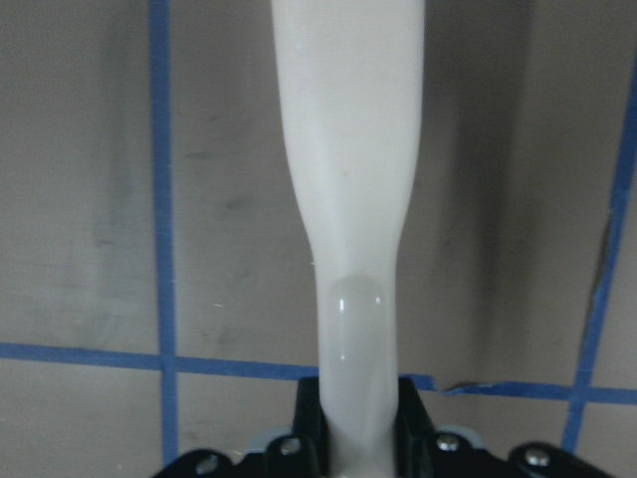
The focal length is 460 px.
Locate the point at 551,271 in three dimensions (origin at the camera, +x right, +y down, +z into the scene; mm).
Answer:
(124, 16, 247)

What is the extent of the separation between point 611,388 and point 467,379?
0.083 meters

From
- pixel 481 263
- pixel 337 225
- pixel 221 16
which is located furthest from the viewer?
pixel 481 263

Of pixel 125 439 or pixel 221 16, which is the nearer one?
pixel 221 16

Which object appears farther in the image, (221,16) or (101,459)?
(101,459)

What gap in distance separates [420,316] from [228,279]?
108 mm

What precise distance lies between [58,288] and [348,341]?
19.8cm

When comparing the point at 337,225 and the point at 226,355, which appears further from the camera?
the point at 226,355

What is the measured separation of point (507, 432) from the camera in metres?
0.272

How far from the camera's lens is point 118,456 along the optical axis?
28.2 centimetres

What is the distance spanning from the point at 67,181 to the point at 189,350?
113mm

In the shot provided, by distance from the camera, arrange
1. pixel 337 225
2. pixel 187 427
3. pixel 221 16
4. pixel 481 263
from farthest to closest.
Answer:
pixel 187 427, pixel 481 263, pixel 221 16, pixel 337 225

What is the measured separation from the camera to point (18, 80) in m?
0.231

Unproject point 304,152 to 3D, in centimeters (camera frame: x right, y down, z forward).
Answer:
(-0.4, -2.5, 13.2)

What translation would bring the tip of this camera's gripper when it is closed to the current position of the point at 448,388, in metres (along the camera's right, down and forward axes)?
(0.062, 0.028, 0.106)

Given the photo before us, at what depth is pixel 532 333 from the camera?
0.256 metres

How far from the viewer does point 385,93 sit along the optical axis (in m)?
0.128

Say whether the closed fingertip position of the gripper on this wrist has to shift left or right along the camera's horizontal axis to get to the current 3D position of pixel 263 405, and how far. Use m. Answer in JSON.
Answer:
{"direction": "left", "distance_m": 0.045}

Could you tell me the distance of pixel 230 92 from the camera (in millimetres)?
230

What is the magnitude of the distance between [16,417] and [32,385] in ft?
0.084

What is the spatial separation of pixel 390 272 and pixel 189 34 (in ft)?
0.538

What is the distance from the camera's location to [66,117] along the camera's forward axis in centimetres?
23.5

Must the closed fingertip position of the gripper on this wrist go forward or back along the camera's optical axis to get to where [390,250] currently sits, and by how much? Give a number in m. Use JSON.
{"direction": "back", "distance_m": 0.025}

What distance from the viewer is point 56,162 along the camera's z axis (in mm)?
241

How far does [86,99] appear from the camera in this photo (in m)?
0.233

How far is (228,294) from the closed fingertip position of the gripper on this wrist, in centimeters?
11.7

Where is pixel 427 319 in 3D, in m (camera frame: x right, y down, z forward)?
(0.060, 0.044, 0.256)
